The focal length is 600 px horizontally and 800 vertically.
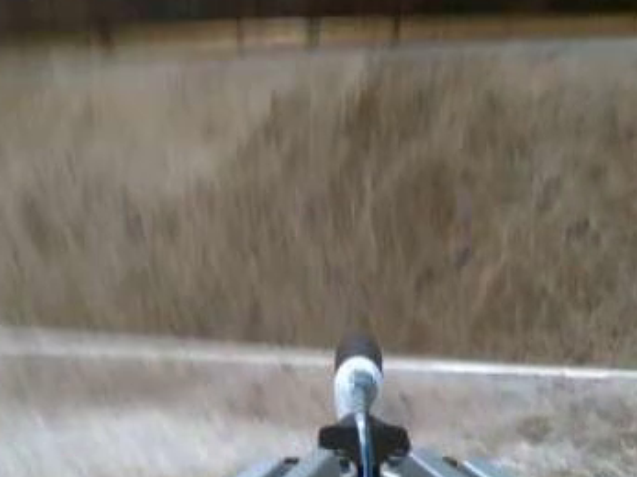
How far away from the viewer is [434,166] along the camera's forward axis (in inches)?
11.20

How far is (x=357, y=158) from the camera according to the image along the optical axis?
0.29 m

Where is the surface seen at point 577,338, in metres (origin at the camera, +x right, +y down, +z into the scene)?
(0.128, 0.037, 0.290)

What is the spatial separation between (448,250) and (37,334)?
0.799ft

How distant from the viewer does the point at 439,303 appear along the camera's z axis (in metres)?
0.30

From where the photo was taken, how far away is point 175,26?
296 millimetres

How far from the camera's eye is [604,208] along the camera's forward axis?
27.3 cm

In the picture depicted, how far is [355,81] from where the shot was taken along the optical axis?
28.3 centimetres

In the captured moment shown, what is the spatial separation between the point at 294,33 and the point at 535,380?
0.17m

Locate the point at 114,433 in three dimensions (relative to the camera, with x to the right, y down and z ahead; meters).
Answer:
(-0.097, 0.070, 0.285)

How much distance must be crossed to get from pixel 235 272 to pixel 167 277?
0.130 ft

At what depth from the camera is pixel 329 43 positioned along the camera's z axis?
0.924 ft

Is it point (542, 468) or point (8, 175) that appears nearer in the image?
point (542, 468)

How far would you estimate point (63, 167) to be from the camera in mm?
326

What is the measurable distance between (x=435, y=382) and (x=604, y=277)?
8.9cm

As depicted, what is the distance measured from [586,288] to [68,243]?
10.82 inches

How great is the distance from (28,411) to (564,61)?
288mm

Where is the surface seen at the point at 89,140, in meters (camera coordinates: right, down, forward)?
(-0.121, -0.039, 0.320)

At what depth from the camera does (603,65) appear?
25.9cm
